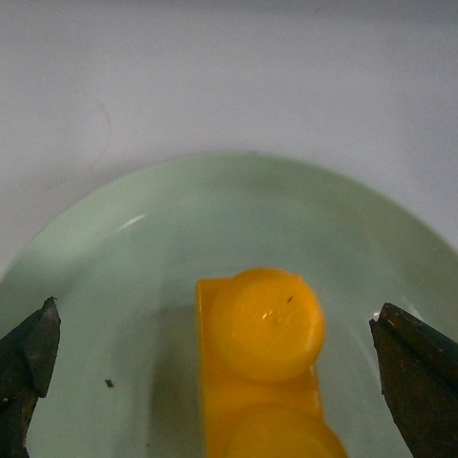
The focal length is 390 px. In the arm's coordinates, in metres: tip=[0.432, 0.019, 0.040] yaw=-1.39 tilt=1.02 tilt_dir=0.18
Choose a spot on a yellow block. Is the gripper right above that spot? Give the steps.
Yellow block: at (262, 363)
Spot straight below the gripper: (213, 324)
Error right in the picture ≈ 0.010 m
Error up in the picture ≈ -0.012 m
Picture right, in the arm's axes = (cos(yaw), sin(yaw)) = (cos(-1.39), sin(-1.39)) = (0.180, -0.984)
Picture up, in the arm's axes = (-sin(yaw), cos(yaw)) = (0.984, 0.180)
Move = error right × picture right + error up × picture up = 0.010 × (0.180, -0.984) + (-0.012) × (0.984, 0.180) = (-0.010, -0.012) m
Target = tip + move = (0.432, 0.019) + (-0.010, -0.012) = (0.422, 0.007) m
Length of the move = √((-0.010)² + (-0.012)²) = 0.016 m
Lined up (within 0.02 m)? 0.016 < 0.02, so yes
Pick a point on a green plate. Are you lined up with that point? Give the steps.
Green plate: at (106, 277)
Spot straight below the gripper: (213, 324)
Error right in the picture ≈ -0.036 m
Error up in the picture ≈ 0.027 m
Picture right, in the arm's axes = (cos(yaw), sin(yaw)) = (cos(-1.39), sin(-1.39)) = (0.180, -0.984)
Picture up, in the arm's axes = (-sin(yaw), cos(yaw)) = (0.984, 0.180)
Move = error right × picture right + error up × picture up = -0.036 × (0.180, -0.984) + 0.027 × (0.984, 0.180) = (0.020, 0.040) m
Target = tip + move = (0.432, 0.019) + (0.020, 0.040) = (0.452, 0.059) m
Length of the move = √(0.020² + 0.040²) = 0.045 m
Lined up (within 0.02 m)? 0.045 ≥ 0.02, so no
